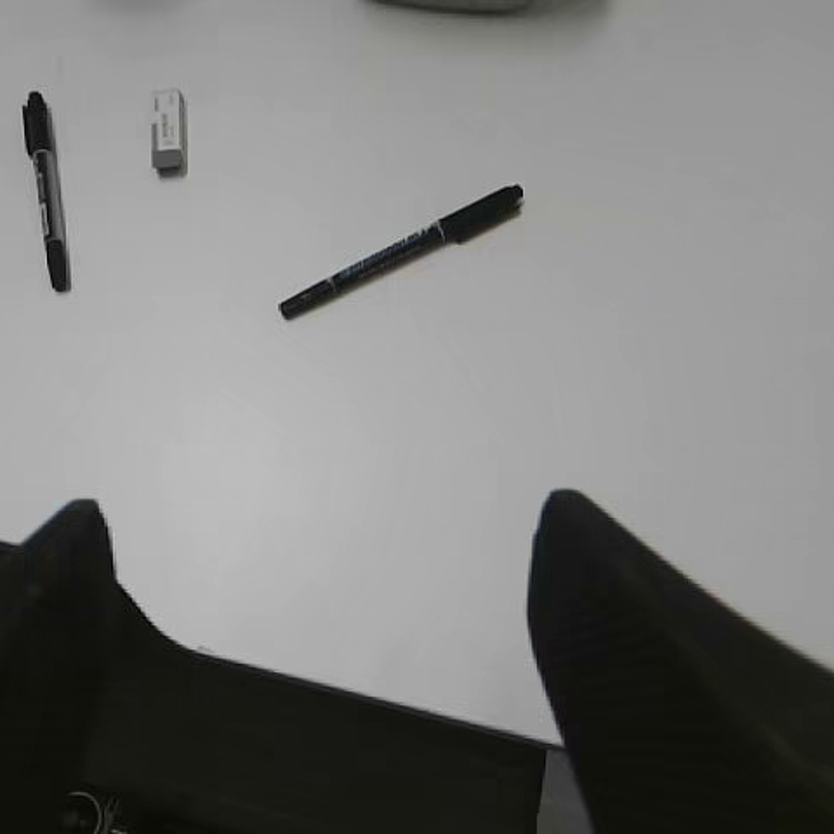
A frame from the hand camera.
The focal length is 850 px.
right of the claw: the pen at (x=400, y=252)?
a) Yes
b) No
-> a
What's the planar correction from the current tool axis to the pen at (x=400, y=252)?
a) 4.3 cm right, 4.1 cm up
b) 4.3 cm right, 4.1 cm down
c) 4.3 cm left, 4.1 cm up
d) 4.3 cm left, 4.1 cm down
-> b
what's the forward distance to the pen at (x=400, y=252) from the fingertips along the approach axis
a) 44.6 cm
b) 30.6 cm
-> b
